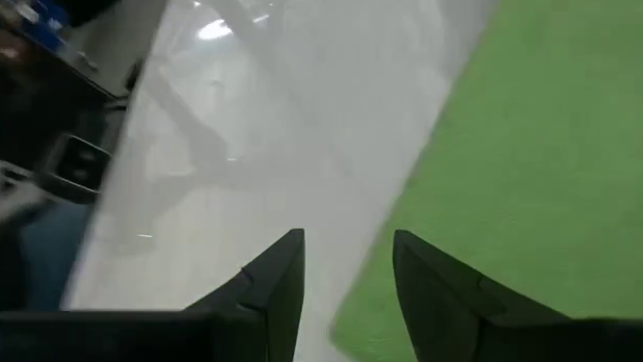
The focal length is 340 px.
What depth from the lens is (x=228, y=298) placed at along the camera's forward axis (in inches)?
2.39

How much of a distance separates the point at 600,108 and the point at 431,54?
92mm

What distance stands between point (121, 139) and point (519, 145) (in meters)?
0.347

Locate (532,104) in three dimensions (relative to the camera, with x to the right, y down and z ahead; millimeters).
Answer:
(103, -37, 163)

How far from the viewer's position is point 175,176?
0.872ft

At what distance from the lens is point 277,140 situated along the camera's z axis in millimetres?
230

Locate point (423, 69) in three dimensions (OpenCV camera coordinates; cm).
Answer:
(6.1, -6.7, 20.2)

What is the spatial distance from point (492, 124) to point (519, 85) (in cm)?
2.5

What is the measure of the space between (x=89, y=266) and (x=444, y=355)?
28.6 cm

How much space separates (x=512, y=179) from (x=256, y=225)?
0.140 meters

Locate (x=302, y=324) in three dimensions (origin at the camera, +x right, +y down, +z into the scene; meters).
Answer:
(-0.009, 0.070, 0.163)

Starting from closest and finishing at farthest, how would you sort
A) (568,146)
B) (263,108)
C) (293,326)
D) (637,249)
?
(293,326) → (637,249) → (568,146) → (263,108)

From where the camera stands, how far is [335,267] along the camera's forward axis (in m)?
0.169

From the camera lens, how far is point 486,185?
6.11 inches

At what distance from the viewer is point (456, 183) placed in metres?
0.162

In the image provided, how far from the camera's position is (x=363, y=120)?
20.5 centimetres

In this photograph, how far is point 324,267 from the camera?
172 mm

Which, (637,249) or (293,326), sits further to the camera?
(637,249)

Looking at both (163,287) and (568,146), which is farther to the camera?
(163,287)

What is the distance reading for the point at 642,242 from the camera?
0.396 feet

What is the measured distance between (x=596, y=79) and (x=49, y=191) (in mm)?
379

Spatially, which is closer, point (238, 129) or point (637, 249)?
point (637, 249)

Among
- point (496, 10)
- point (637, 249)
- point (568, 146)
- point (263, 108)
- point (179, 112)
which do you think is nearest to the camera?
point (637, 249)
